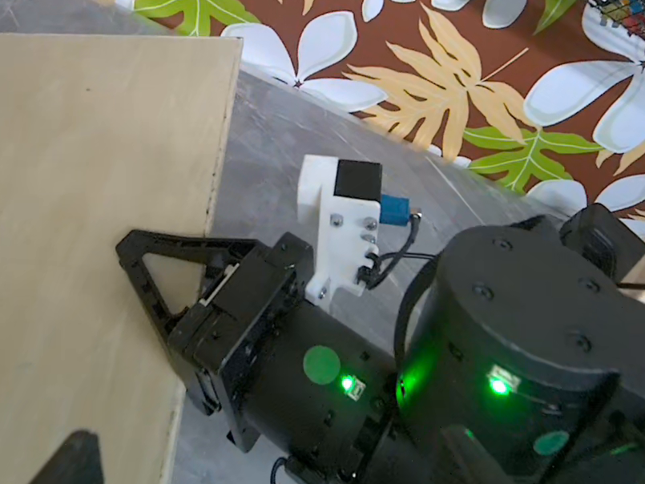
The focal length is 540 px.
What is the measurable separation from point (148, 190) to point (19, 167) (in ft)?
0.30

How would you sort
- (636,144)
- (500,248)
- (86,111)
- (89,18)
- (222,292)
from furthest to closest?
(636,144) > (89,18) > (86,111) > (222,292) > (500,248)

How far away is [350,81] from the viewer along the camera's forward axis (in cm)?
68.7

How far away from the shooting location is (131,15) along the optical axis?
0.59m

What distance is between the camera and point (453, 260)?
17.4cm

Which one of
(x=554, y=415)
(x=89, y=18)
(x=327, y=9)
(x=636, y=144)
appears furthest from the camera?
(x=636, y=144)

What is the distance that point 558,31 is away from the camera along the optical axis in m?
0.64

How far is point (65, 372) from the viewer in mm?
251

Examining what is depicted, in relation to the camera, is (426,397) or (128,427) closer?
(426,397)

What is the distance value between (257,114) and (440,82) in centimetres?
25.1

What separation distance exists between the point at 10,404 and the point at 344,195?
0.18 meters

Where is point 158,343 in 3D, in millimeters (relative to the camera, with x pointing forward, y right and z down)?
(257, -79, 44)

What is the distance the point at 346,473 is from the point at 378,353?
4.4cm

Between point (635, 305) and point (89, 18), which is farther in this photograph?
point (89, 18)

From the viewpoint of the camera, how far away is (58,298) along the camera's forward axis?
27.4 centimetres

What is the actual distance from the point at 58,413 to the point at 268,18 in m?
0.50

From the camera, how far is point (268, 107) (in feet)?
2.00

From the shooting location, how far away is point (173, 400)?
242 mm

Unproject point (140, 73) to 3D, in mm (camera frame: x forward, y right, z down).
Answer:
(371, -134, -116)

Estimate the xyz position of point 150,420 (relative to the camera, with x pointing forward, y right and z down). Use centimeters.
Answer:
(23.7, -7.5, 7.0)

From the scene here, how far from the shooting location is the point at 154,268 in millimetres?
269

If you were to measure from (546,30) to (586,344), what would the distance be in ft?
1.88

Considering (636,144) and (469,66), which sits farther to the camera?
(636,144)
